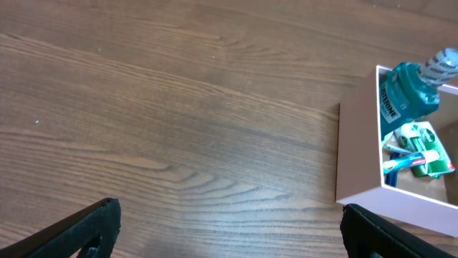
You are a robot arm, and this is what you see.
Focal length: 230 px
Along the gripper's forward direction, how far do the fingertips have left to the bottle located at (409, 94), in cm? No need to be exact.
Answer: around 21cm
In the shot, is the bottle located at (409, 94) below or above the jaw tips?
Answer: above
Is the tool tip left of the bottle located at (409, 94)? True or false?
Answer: true
